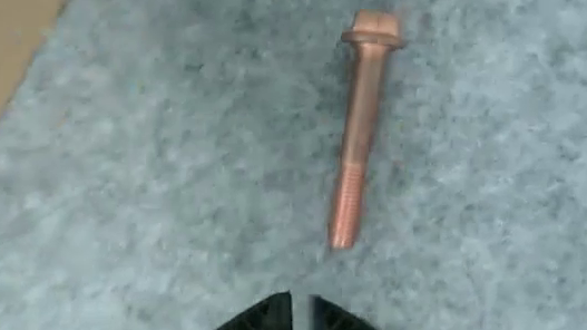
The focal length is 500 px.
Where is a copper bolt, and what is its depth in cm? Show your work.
Location: (359, 134)
Edges: (360, 221), (375, 10)
Apparent span = √((375 − 360)² + (221 − 10)²) = 212 px
Physical span ≈ 6.7 cm
Distance = focal length × physical span ÷ apparent span = 500 × 6.7 ÷ 212 = 15.8 cm
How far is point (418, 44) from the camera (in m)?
0.167
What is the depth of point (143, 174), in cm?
17.8
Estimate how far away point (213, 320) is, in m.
0.186
